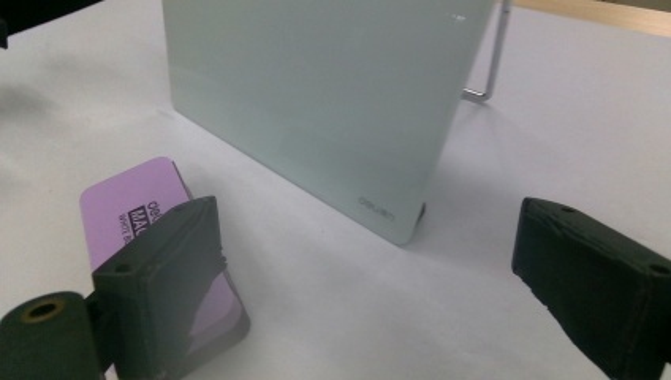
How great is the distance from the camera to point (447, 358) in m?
0.14

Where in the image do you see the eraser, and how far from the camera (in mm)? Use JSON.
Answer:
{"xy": [130, 217], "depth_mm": 167}

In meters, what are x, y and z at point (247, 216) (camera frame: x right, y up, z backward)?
(-0.050, -0.015, -0.199)

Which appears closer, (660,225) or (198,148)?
(660,225)

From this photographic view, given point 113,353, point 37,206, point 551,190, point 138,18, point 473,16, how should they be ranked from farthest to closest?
point 138,18
point 37,206
point 551,190
point 473,16
point 113,353

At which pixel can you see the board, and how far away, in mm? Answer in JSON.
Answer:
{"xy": [317, 103], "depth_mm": 177}

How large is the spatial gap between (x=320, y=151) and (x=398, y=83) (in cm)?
6.0

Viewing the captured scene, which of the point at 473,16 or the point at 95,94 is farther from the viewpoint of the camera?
the point at 95,94

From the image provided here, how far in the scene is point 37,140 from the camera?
0.26 metres

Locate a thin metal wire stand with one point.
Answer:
[497, 57]

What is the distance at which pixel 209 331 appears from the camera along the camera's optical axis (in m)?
0.13

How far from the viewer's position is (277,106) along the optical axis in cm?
19.6

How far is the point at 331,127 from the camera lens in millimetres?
176

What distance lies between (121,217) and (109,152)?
0.340 ft

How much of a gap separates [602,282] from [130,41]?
429 millimetres

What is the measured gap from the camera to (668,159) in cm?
20.0

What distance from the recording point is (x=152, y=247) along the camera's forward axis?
6.9cm

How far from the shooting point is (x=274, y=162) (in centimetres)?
21.6

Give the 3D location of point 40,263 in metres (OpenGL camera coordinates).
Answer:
(-0.163, -0.041, -0.189)
